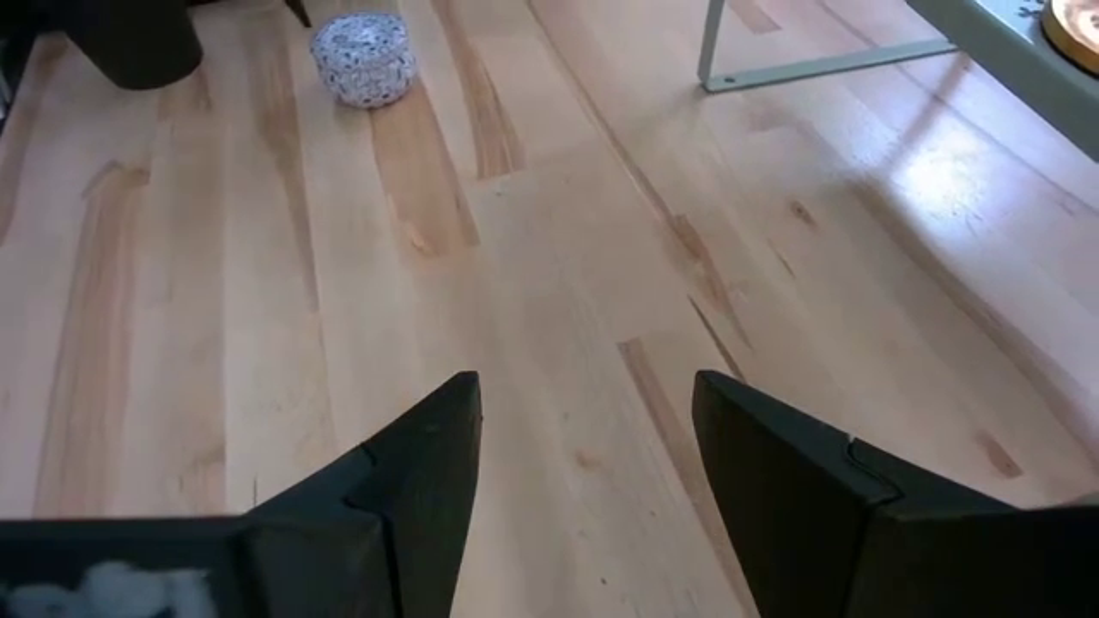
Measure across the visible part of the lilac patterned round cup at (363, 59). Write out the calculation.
Physical size ~ 5.7 cm
Endpoints: (319, 73), (408, 47)
Apparent size = sqrt((408 - 319)**2 + (73 - 47)**2) = 93 px
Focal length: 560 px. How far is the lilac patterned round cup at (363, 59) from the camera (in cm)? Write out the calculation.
Depth = focal length * physical size / apparent size = 560 * 5.7 / 93 = 34.3 cm
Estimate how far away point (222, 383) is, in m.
0.255
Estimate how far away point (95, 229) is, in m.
0.313
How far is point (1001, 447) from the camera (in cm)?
22.9
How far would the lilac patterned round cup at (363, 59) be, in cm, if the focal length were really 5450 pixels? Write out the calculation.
Depth = focal length * physical size / apparent size = 5450 * 5.7 / 93 = 334.0 cm
